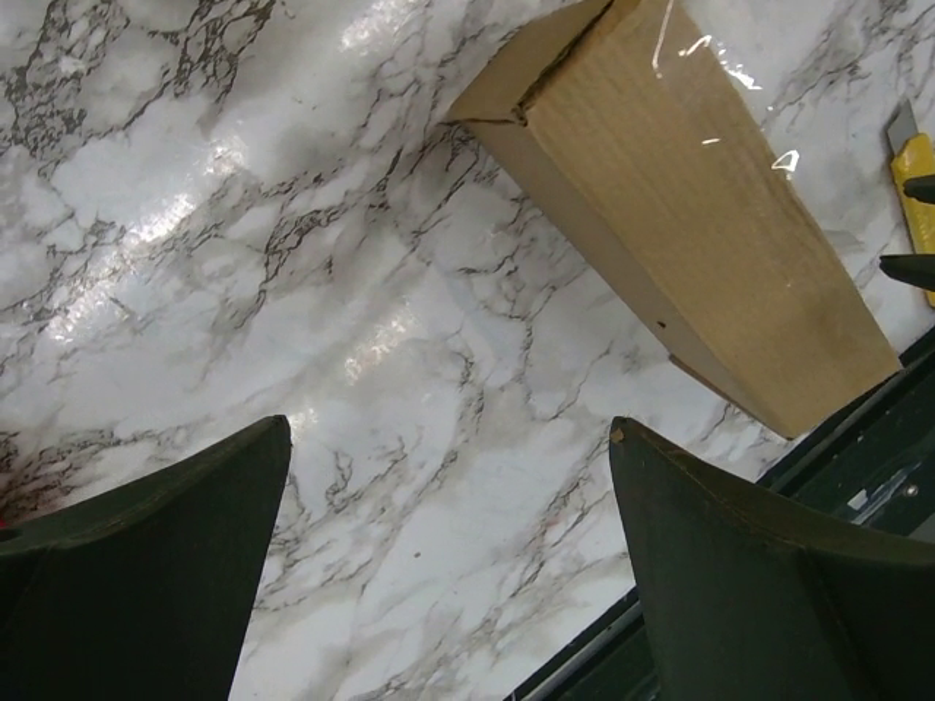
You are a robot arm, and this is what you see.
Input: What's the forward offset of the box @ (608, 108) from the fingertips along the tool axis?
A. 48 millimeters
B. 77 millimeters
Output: B
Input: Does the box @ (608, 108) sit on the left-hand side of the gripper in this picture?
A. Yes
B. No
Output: B
